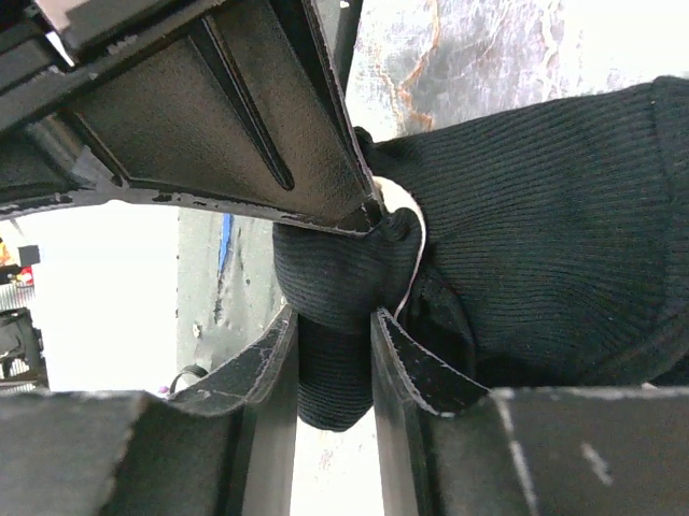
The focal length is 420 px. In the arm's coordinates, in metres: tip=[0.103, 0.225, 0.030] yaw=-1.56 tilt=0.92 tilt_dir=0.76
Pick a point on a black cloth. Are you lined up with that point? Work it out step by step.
Black cloth: at (553, 201)
Going straight down, the gripper lands at: (372, 302)
Error right in the picture ~ 0.062 m
Error up in the picture ~ 0.043 m
Picture right, in the arm's axes = (cos(yaw), sin(yaw)) = (cos(-1.56), sin(-1.56)) = (0.011, -1.000)
Picture up, in the arm's axes = (-sin(yaw), cos(yaw)) = (1.000, 0.011)
Move = error right * picture right + error up * picture up = 0.062 * (0.011, -1.000) + 0.043 * (1.000, 0.011) = (0.044, -0.062) m
Target = tip + move = (0.103, 0.225) + (0.044, -0.062) = (0.147, 0.163) m
Distance to move = sqrt(0.044**2 + (-0.062)**2) = 0.076 m
Lined up (within 0.02 m)? 0.076 >= 0.02, so no
